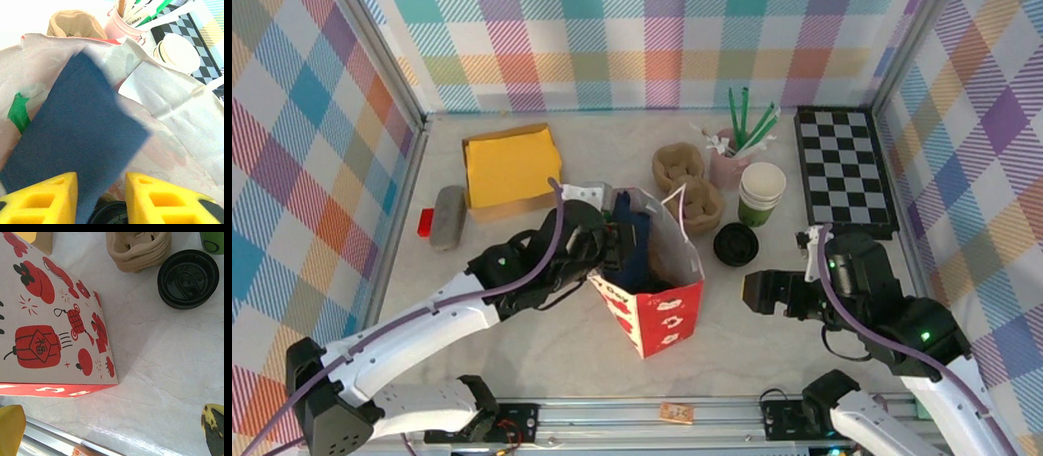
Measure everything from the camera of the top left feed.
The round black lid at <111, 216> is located 13.6 cm from the end effector's fingertips.
